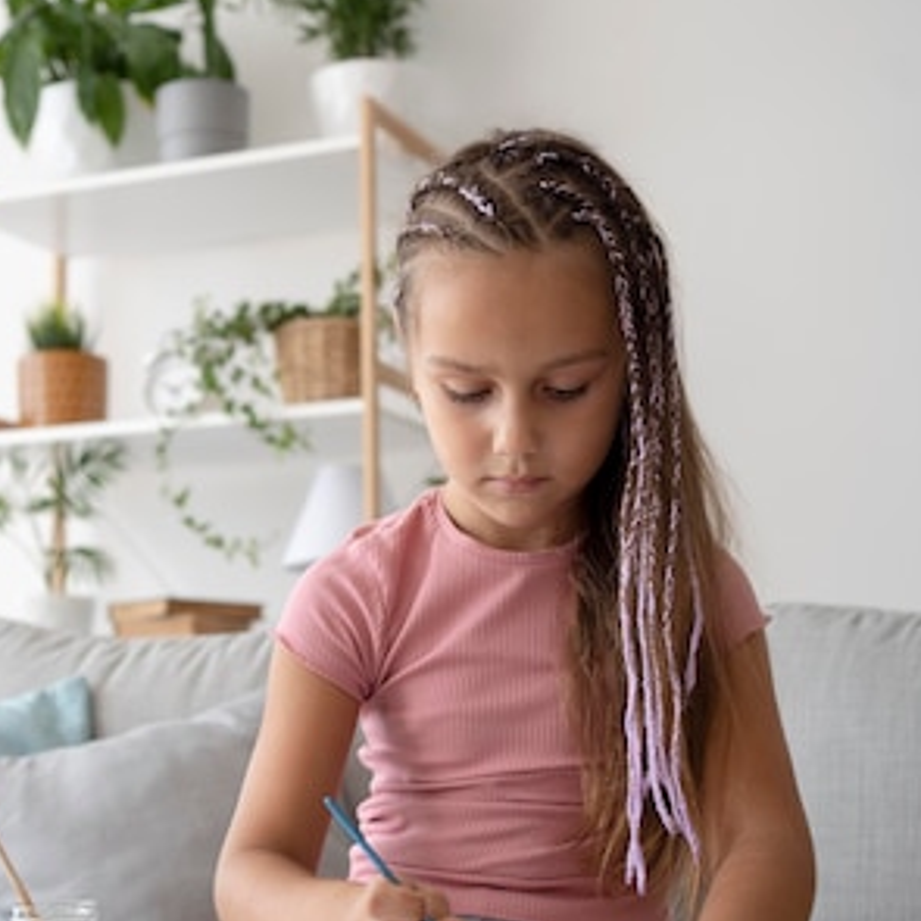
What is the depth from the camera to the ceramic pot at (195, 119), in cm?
302.0
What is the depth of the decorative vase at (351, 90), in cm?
292.2
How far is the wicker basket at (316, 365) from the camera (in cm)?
290.0
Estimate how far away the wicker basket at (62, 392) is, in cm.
313.5
